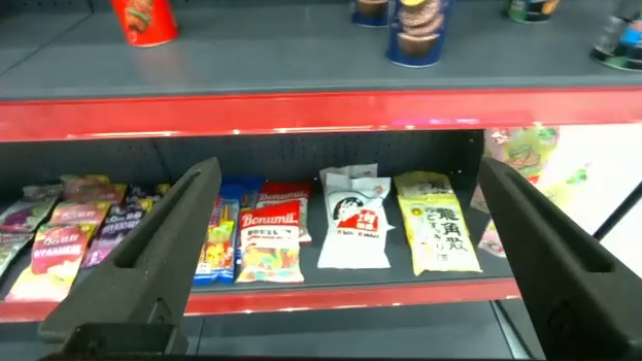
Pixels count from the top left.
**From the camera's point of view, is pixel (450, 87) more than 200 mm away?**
Yes.

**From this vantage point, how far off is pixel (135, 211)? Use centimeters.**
Close to 74.3 cm.

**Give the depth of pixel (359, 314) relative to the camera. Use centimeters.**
Looks like 101.3 cm.

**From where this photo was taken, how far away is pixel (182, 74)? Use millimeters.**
That's 369 mm.

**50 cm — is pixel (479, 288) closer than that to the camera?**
No.

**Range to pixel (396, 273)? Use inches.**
Roughly 25.2 in from the viewpoint.

